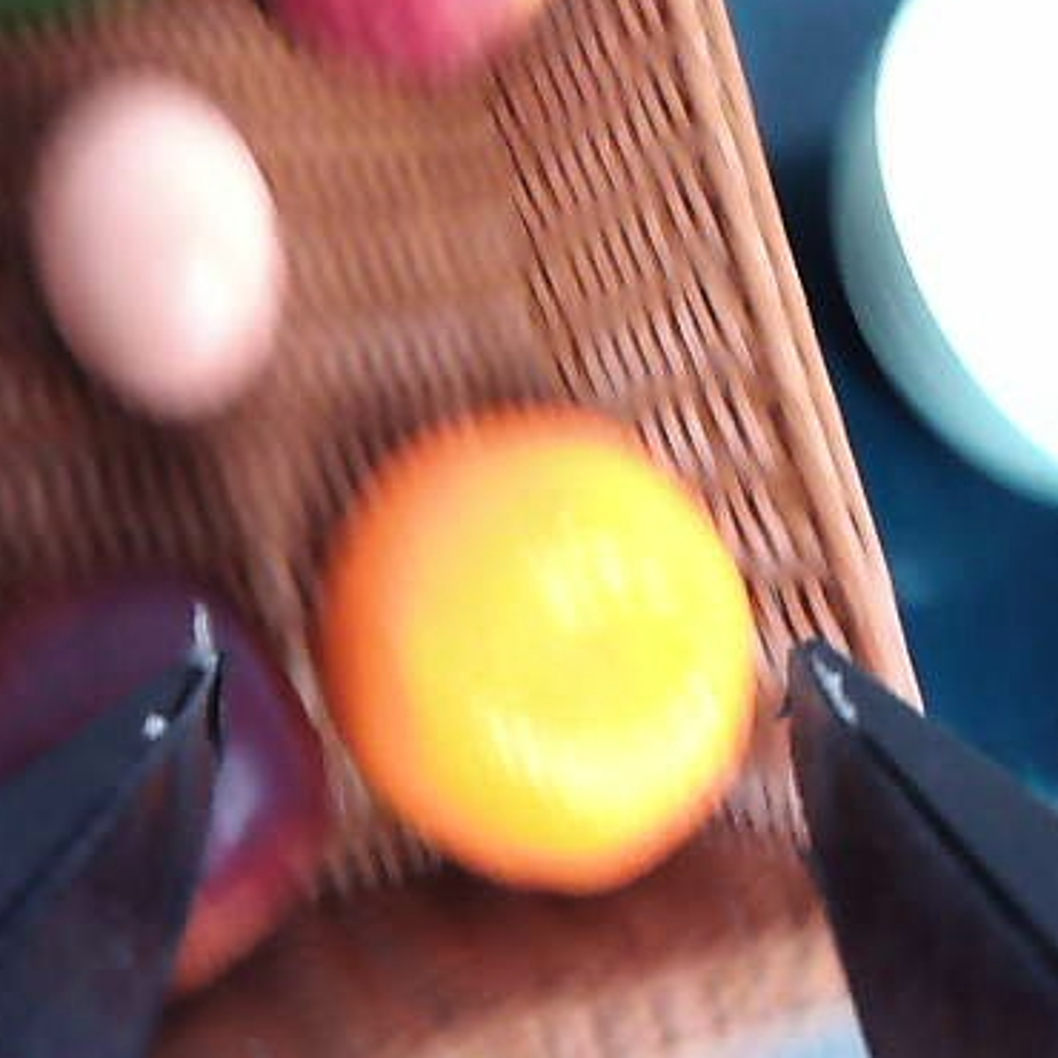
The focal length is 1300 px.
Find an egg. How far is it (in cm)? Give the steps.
Position in the image: (161, 247)
Opposite edges: (45, 291), (275, 205)
Size in pixels = √((275 − 45)² + (291 − 205)²) = 246 px
True size ≈ 4.5 cm
Distance = focal length × true size ÷ size in pixels = 1300 × 4.5 ÷ 246 = 23.8 cm
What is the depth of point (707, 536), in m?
0.23
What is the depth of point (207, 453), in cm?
26.5
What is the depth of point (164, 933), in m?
0.11
